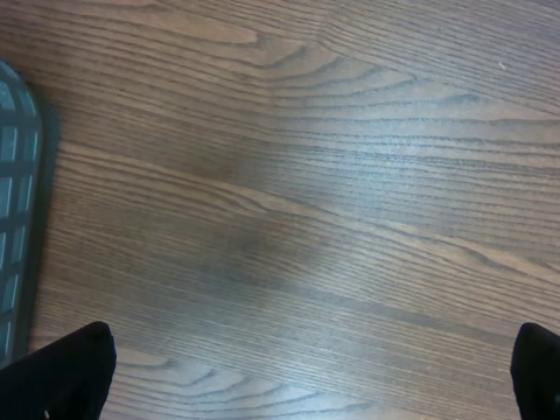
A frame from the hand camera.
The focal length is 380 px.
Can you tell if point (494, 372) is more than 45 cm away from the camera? No
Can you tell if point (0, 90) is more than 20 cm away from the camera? Yes
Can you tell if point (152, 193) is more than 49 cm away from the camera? No
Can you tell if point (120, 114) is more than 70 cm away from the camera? No
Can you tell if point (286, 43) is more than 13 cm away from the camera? Yes
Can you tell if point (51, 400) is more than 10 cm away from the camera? No
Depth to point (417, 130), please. Approximately 30.6 cm
